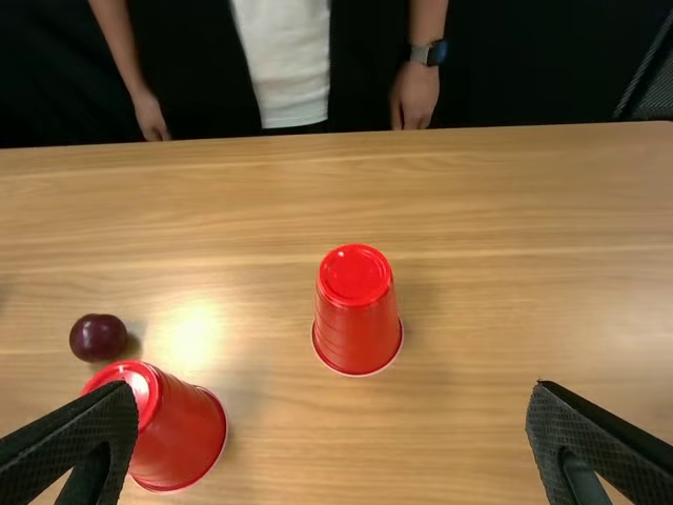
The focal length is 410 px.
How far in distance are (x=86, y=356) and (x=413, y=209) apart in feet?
1.329

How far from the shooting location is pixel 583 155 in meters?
0.560

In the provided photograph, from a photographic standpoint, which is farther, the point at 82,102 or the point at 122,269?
the point at 82,102

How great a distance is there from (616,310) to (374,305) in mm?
282

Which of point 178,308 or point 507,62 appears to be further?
point 507,62

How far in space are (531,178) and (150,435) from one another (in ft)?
1.721

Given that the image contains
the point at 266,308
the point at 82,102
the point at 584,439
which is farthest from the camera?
the point at 82,102

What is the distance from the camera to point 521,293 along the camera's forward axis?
1.463ft

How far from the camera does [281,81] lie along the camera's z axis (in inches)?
23.94

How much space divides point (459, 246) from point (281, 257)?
8.42 inches

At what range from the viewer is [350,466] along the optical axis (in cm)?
36.0

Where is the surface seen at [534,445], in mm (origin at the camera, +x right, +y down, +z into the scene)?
(46, 43, 91)

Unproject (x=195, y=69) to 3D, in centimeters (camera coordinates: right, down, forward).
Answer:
(-19.9, -27.3, 59.9)

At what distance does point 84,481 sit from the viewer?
81 mm

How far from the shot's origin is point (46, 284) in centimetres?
50.1

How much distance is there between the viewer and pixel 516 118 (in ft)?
3.345

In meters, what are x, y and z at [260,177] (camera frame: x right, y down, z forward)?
(-0.099, -0.110, 0.582)

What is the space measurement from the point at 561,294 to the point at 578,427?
0.421 meters

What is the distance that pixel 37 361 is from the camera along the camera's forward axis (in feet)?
1.450

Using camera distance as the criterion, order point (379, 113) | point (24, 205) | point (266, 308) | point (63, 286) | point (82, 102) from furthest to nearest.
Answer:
point (82, 102)
point (379, 113)
point (24, 205)
point (63, 286)
point (266, 308)

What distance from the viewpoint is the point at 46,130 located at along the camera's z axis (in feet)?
2.734

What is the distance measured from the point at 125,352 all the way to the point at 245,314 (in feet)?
0.441

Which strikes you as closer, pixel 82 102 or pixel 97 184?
pixel 97 184
